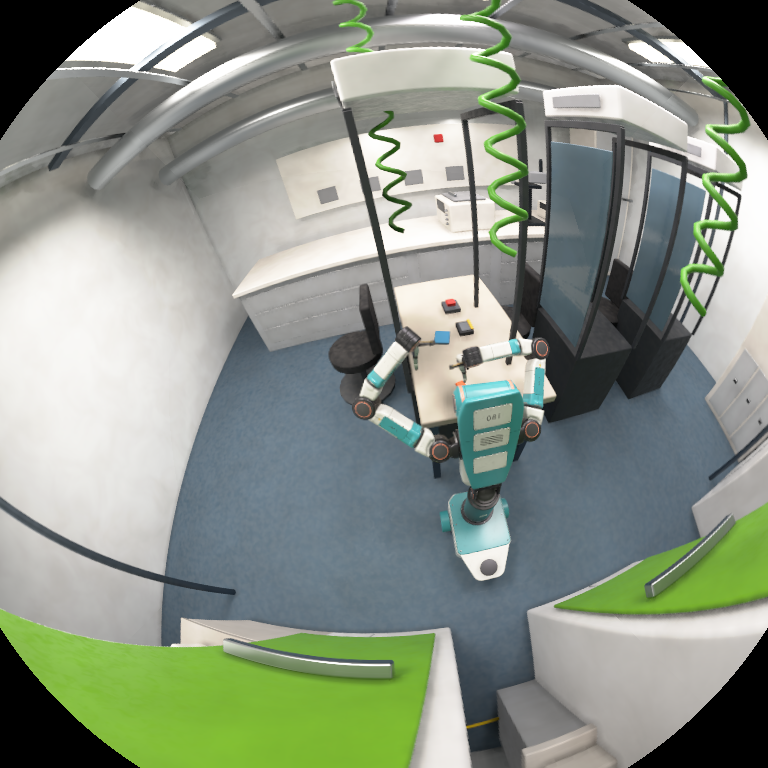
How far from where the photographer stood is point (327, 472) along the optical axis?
203.0 centimetres

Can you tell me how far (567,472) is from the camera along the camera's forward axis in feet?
5.277

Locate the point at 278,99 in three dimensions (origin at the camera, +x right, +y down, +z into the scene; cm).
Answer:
(-126.5, -341.1, 182.1)

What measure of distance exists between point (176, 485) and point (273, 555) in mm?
1383

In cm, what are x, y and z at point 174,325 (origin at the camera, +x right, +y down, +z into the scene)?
(-237.3, -66.3, 242.5)

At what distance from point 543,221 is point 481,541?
3.371m

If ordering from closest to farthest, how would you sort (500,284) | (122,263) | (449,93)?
(449,93), (122,263), (500,284)

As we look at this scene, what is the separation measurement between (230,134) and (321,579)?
398.3 centimetres

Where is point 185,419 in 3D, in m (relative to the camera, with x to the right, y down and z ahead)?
(-2.177, 0.389, 2.444)

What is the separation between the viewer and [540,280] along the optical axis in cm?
157.4

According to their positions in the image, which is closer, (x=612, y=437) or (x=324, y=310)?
(x=612, y=437)

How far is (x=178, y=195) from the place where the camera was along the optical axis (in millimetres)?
2287

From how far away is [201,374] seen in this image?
284.1 cm

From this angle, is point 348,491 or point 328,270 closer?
point 348,491

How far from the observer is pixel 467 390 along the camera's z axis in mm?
942

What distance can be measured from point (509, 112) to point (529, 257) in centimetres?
253.6

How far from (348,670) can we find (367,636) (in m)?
0.933

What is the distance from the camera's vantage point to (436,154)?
250.8cm

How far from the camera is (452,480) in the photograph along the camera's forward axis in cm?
180.1

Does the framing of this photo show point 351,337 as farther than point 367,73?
Yes

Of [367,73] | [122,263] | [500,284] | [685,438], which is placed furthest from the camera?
[500,284]

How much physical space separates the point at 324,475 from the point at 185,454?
1688 mm

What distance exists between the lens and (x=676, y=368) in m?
1.817
